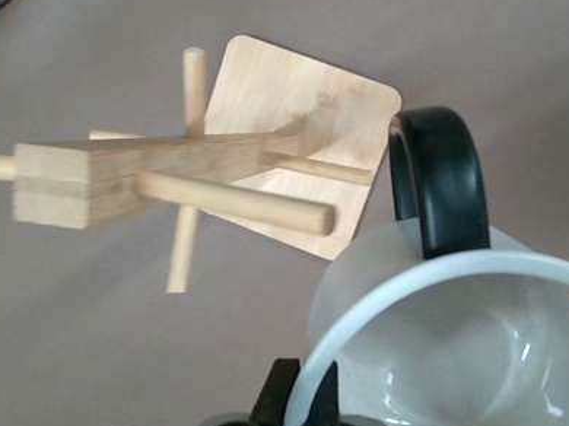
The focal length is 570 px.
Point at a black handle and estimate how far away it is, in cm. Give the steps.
Pixel: (438, 187)
Edge pixels: (425, 109), (448, 253)
Apparent size = sqrt((448 - 425)**2 + (253 - 109)**2) = 146 px
True size ~ 3.6 cm
Distance from the camera = focal length * true size / apparent size = 570 * 3.6 / 146 = 14.1 cm
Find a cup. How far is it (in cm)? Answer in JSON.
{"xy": [509, 350], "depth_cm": 18.8}
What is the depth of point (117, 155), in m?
0.189
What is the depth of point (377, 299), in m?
0.125
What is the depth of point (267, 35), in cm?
50.1
